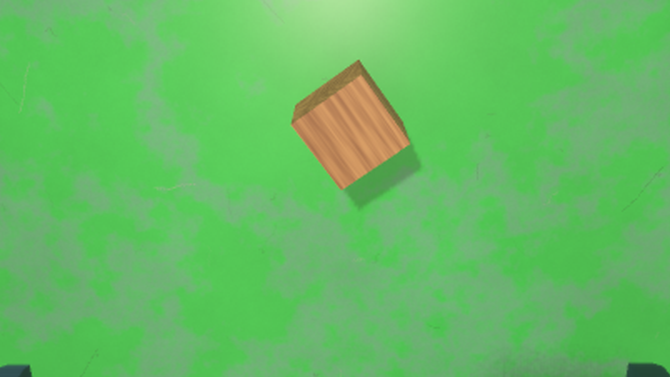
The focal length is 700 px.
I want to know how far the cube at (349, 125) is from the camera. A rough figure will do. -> 228 millimetres.
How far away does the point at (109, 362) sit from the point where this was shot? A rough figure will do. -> 293 millimetres.
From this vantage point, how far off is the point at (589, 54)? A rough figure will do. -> 248 millimetres.
